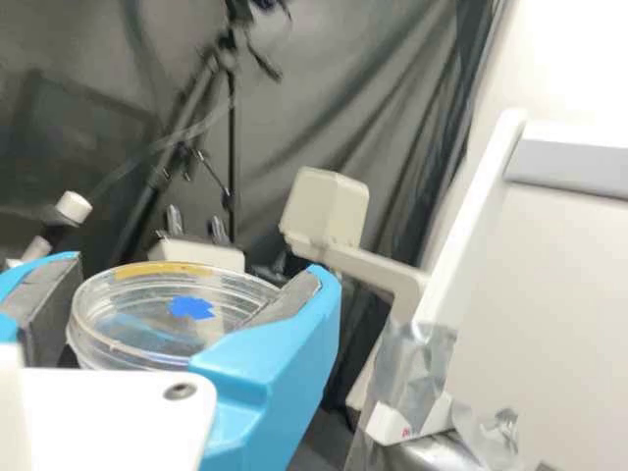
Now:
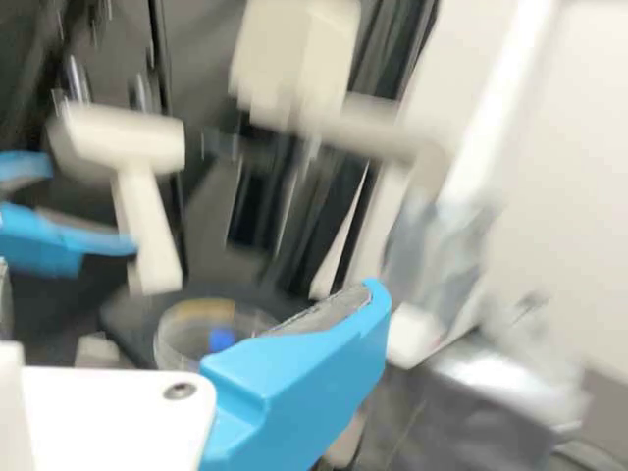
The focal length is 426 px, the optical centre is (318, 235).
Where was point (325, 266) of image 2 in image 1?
[361, 376]
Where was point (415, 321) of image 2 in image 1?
[389, 409]
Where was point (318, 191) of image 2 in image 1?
[356, 303]
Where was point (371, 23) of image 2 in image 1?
[405, 165]
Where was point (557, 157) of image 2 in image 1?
[579, 285]
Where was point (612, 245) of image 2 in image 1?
out of view
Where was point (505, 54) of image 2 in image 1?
[453, 231]
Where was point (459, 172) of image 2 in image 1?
[422, 305]
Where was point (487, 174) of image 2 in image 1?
[439, 308]
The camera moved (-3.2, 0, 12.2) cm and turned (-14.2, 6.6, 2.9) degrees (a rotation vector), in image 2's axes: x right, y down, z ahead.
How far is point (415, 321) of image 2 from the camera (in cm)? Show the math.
Same point in image 1: (389, 409)
Lens distortion: small
With the camera's turn undone = (389, 409) rotated by (14.2, -6.6, -2.9) degrees = (342, 291)
Shift in x = 342 - 415 = -73 px
Pixels from centre = 342 - 318 = 24 px
Depth = (focal length * move right - pixels from centre * move ahead) / shift = (426 * (-3.2) - 24 * 12.2) / (-73) = (-1363.2 - 292.8) / (-73) = -1656 / (-73) = 22.7 cm
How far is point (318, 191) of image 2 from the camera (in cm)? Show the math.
Same point in image 1: (356, 303)
Lens distortion: small
With the camera's turn undone = (356, 303) rotated by (14.2, -6.6, -2.9) degrees = (307, 196)
Shift in x = 307 - 318 = -11 px
Pixels from centre = 307 - 318 = -11 px
Depth = (focal length * move right - pixels from centre * move ahead) / shift = (426 * (-3.2) - (-11) * 12.2) / (-11) = (-1363.2 - (-134.2)) / (-11) = -1229 / (-11) = 111.7 cm
